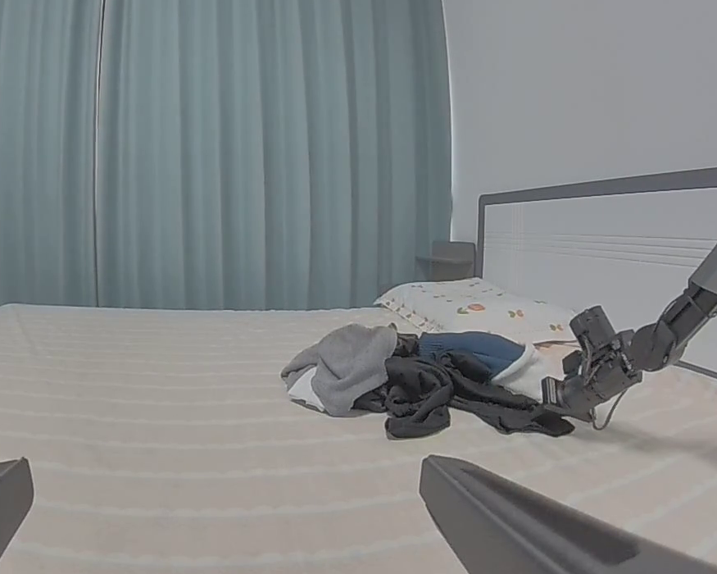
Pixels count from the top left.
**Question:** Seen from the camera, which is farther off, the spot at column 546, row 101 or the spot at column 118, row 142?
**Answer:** the spot at column 118, row 142

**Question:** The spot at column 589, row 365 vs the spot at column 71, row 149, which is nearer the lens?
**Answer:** the spot at column 589, row 365

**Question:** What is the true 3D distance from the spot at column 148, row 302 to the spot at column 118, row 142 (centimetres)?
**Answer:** about 75cm

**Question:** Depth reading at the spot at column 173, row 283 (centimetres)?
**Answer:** about 176cm

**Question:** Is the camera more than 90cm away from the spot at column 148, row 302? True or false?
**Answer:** true

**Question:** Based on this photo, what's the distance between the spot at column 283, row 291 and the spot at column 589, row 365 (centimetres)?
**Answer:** about 147cm

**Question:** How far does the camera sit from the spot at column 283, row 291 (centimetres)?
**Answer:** about 191cm

